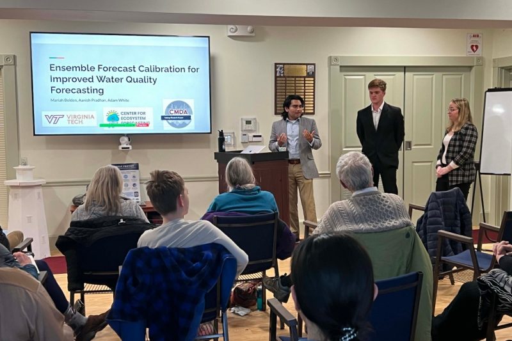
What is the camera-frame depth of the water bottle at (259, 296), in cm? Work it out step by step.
Opposite edges: (259, 285), (260, 310)
True span across the line of sight ≈ 18.7 cm
Span in pixels = √((260 - 259)² + (310 - 285)²) = 25 px
Focal length ≈ 560 px
Distance = focal length · true span / span in pixels = 560 · 18.7 / 25 = 418.9 cm
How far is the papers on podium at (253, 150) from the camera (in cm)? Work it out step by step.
Opposite edges: (243, 149), (265, 148)
True span across the line of sight ≈ 22.6 cm
Span in pixels = √((265 - 243)² + (149 - 148)²) = 22 px
Distance = focal length · true span / span in pixels = 560 · 22.6 / 22 = 575.3 cm
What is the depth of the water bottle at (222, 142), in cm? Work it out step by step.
Opposite edges: (221, 129), (221, 152)
True span across the line of sight ≈ 24.5 cm
Span in pixels = 152 - 129 = 23 px
Distance = focal length · true span / span in pixels = 560 · 24.5 / 23 = 596.5 cm
